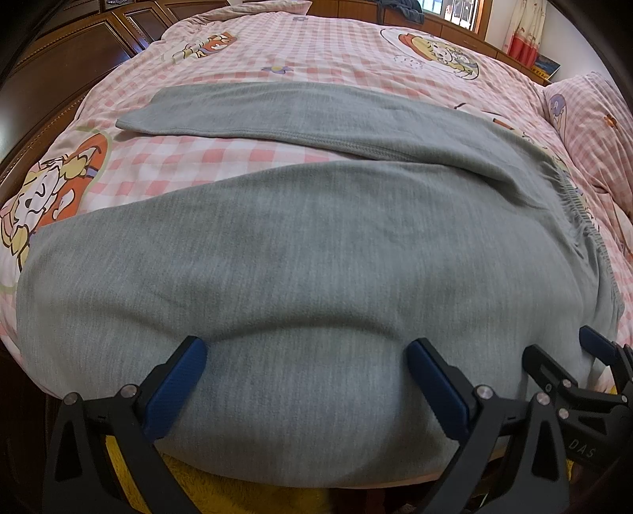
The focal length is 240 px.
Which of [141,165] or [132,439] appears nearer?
[132,439]

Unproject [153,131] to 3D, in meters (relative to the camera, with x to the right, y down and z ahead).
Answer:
(-0.158, -0.143, 0.183)

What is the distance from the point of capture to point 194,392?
3.38 inches

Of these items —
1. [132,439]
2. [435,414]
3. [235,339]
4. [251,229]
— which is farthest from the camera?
[251,229]

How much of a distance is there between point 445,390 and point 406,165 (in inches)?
5.35

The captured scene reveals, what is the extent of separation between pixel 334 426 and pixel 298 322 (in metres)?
0.05

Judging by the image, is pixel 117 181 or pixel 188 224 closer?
pixel 188 224

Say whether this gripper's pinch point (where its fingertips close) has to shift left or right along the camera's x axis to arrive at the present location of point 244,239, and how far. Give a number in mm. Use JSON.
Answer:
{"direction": "left", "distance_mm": 31}

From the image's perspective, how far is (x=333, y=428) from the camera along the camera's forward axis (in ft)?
0.27

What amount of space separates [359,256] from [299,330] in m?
0.05

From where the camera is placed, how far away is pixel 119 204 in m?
0.13

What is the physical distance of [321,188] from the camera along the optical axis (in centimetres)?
13.2

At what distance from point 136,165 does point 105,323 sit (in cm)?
13.6

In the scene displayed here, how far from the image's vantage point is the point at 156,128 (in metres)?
0.19

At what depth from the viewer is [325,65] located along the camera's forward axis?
0.30m

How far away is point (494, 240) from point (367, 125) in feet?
0.47

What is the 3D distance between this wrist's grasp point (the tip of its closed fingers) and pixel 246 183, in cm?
9.2

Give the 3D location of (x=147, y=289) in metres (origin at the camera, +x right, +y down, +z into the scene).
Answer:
(-0.080, 0.010, 0.103)

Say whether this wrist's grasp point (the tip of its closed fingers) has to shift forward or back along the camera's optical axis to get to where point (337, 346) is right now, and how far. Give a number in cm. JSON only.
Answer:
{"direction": "back", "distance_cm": 3.5}

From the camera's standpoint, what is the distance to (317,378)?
90 mm

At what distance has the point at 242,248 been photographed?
11.6cm

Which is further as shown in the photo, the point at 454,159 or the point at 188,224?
the point at 454,159

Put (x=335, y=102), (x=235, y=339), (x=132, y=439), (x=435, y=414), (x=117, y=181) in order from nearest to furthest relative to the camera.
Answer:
(x=132, y=439) → (x=435, y=414) → (x=235, y=339) → (x=117, y=181) → (x=335, y=102)

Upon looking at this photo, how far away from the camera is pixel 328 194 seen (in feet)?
0.43

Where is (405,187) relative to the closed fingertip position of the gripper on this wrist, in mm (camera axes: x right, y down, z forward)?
(61, -85, 2)

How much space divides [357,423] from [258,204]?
0.12 meters

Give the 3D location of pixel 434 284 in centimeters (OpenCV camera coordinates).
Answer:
(6.4, 0.7, 10.8)
